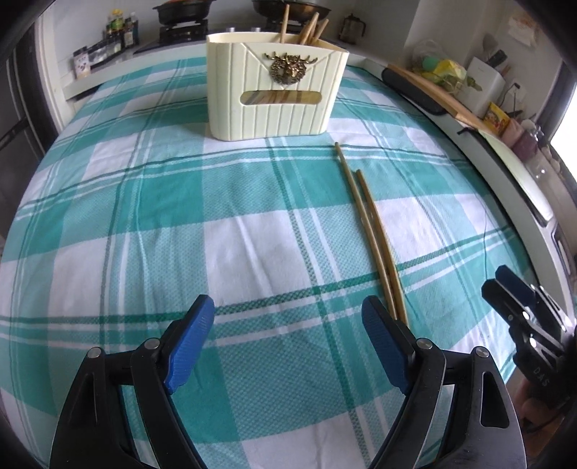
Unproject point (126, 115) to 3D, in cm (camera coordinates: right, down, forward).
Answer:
(-28.0, -21.4, 26.9)

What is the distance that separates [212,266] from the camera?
6.46 inches

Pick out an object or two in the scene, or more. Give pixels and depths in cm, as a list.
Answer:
- checked tablecloth [144,235]: 16.8 cm
- cream holder [274,94]: 20.9 cm

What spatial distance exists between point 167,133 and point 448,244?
1.264ft

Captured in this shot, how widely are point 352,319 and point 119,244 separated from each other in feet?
0.682

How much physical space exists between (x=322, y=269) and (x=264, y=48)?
0.216m

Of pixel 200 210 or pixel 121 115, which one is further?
pixel 121 115

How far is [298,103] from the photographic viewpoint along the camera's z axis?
0.229m

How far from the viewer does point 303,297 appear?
160mm

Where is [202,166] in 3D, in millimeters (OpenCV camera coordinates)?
(-91, -78, 219)

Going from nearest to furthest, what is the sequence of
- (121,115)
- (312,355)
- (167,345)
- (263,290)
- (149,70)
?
(167,345) → (312,355) → (263,290) → (121,115) → (149,70)

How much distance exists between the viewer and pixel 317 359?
0.138m

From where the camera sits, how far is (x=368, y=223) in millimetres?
204

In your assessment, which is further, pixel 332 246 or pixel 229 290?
pixel 332 246

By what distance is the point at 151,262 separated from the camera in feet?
0.514

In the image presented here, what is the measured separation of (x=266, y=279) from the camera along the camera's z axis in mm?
165

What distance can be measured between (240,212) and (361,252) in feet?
0.371

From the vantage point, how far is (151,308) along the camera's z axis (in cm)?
13.8
